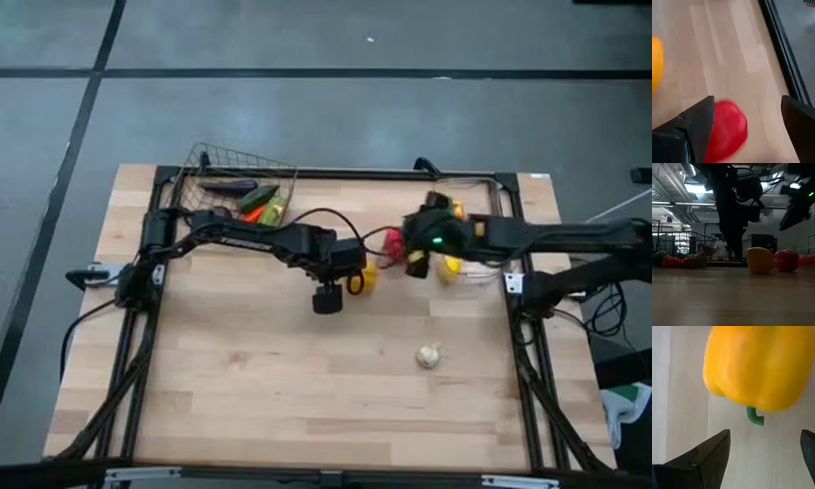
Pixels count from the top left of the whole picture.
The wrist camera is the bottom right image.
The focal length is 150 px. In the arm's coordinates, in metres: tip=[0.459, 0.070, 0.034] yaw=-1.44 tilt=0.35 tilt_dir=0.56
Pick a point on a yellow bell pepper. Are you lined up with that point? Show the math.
Yellow bell pepper: at (760, 365)
Spot straight below the gripper: (764, 429)
Error right in the picture ≈ 0.002 m
Error up in the picture ≈ 0.043 m
Picture right, in the arm's axes = (cos(yaw), sin(yaw)) = (cos(-1.44), sin(-1.44)) = (0.130, -0.991)
Picture up, in the arm's axes = (-sin(yaw), cos(yaw)) = (0.991, 0.130)
Move = error right * picture right + error up * picture up = 0.002 * (0.130, -0.991) + 0.043 * (0.991, 0.130) = (0.043, 0.004) m
New position = tip + move = (0.459, 0.070) + (0.043, 0.004) = (0.502, 0.074) m
Length of the move = sqrt(0.043^2 + 0.004^2) = 0.043 m
Lined up (within 0.02 m)? 0.043 >= 0.02, so no
